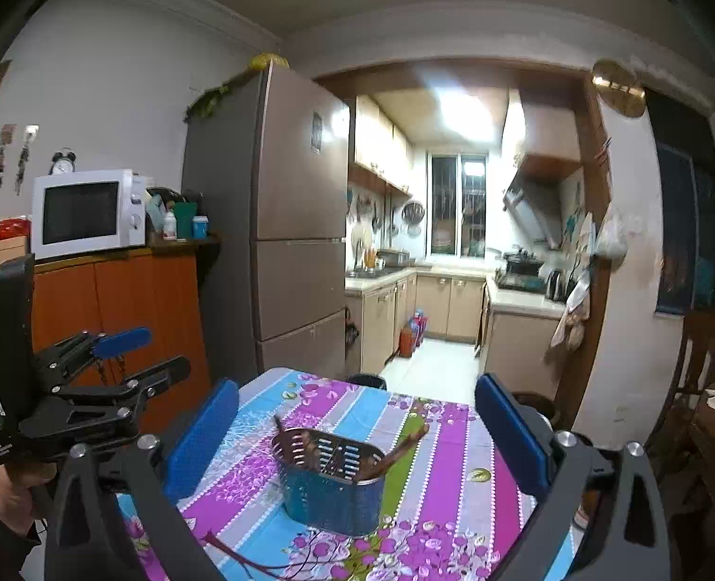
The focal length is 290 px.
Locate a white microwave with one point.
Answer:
[85, 213]

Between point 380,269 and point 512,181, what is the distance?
1.58 metres

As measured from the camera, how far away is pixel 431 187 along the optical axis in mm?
3437

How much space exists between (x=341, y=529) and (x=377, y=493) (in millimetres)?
103

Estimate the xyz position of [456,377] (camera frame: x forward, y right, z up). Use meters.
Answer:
(2.295, 0.850, -0.741)

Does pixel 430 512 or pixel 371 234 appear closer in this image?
pixel 430 512

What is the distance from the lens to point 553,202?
1751 millimetres

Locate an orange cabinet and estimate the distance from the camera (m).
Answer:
[121,319], 0.681 m

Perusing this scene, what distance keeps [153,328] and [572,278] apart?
7.012ft

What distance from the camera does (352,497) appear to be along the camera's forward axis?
27.2 cm

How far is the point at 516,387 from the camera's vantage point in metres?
1.51

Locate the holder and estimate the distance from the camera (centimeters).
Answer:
(332, 488), 27.5 centimeters

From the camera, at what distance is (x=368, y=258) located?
3.08 m

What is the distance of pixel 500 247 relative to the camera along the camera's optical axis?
3141 millimetres

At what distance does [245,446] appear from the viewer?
47.7 centimetres

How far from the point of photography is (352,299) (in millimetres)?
1885

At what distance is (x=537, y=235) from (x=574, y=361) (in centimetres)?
125.7

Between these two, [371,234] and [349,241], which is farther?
[371,234]

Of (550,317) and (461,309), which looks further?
(461,309)

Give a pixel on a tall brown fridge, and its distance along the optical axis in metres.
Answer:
[295,234], 1.056 metres

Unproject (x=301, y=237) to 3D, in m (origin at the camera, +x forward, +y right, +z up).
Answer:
(1.093, -0.217, 0.207)
